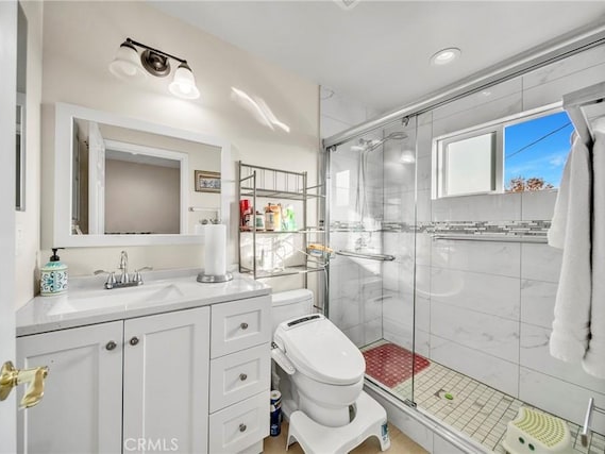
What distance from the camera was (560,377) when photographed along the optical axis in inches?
61.5

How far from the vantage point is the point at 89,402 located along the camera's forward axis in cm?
85

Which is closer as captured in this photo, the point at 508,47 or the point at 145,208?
the point at 145,208

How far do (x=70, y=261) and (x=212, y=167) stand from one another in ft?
2.82

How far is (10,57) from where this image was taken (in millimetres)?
460

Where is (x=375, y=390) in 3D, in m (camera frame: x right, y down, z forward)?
(0.49, 1.09, 1.67)

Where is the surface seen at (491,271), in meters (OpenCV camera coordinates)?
(1.39, 0.33, 1.87)

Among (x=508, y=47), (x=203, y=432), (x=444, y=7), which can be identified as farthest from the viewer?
(x=508, y=47)

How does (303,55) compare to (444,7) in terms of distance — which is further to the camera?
(303,55)

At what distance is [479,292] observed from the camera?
6.32ft

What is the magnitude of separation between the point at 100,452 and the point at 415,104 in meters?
2.14

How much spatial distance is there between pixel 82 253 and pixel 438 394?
232 centimetres

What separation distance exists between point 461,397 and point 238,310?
1703 millimetres

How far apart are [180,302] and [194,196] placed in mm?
741

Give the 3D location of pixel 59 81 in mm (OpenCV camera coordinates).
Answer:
(-1138, -681, 1150)

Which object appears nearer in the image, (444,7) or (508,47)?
(444,7)

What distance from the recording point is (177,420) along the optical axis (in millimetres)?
1008

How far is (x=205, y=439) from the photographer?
1.08m

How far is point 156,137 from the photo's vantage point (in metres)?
1.40

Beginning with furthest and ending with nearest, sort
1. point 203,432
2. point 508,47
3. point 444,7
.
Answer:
point 508,47 > point 444,7 > point 203,432

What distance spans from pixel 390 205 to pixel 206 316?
1.89 metres

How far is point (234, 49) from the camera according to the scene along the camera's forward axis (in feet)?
5.47

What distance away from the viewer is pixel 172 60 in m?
1.44
